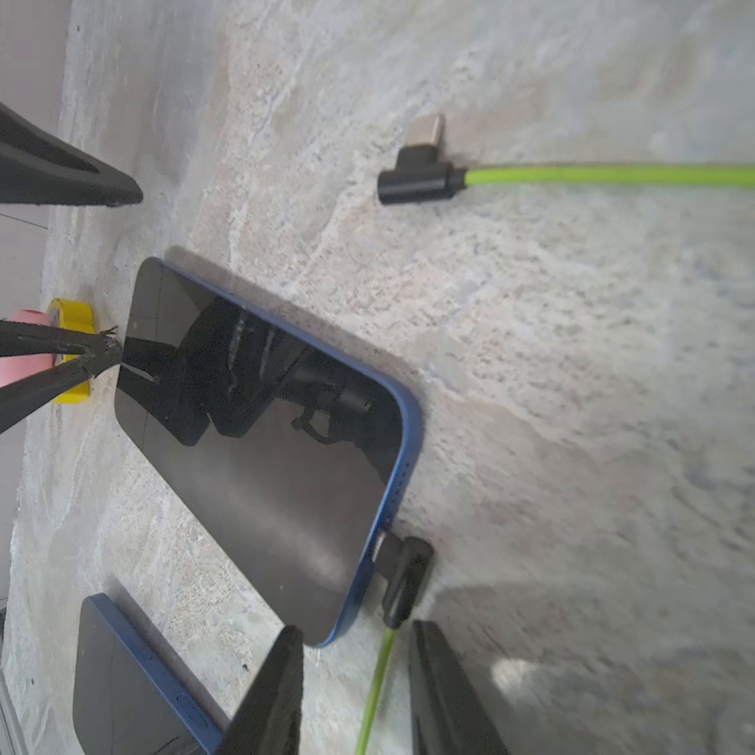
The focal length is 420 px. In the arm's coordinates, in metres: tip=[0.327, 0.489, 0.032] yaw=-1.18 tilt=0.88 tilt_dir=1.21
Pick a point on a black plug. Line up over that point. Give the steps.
Black plug: pixel (401, 574)
Going straight down, the gripper lands at: (378, 645)
Offset right in the picture ≈ 0.003 m
Offset up in the picture ≈ 0.014 m
Picture right, in the arm's axes = (cos(yaw), sin(yaw)) = (cos(-1.18), sin(-1.18)) = (0.381, -0.925)
Picture up, in the arm's axes = (-sin(yaw), cos(yaw)) = (0.925, 0.381)
Move = offset right × picture right + offset up × picture up = 0.003 × (0.381, -0.925) + 0.014 × (0.925, 0.381) = (0.014, 0.003) m
Goal = tip + move = (0.327, 0.489) + (0.014, 0.003) = (0.341, 0.492) m
Length of the move = √(0.014² + 0.003²) = 0.014 m
Lined up to begin with (within 0.02 m)? 0.014 < 0.02, so yes
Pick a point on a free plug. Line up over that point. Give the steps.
Free plug: pixel (417, 177)
Going straight down, the gripper lands at: (378, 645)
Offset right in the picture ≈ 0.011 m
Offset up in the picture ≈ 0.097 m
Picture right, in the arm's axes = (cos(yaw), sin(yaw)) = (cos(-1.18), sin(-1.18)) = (0.381, -0.925)
Picture up, in the arm's axes = (-sin(yaw), cos(yaw)) = (0.925, 0.381)
Move = offset right × picture right + offset up × picture up = 0.011 × (0.381, -0.925) + 0.097 × (0.925, 0.381) = (0.094, 0.027) m
Goal = tip + move = (0.327, 0.489) + (0.094, 0.027) = (0.421, 0.516) m
Length of the move = √(0.094² + 0.027²) = 0.098 m
Lined up to begin with (within 0.02 m)? 0.098 ≥ 0.02, so no
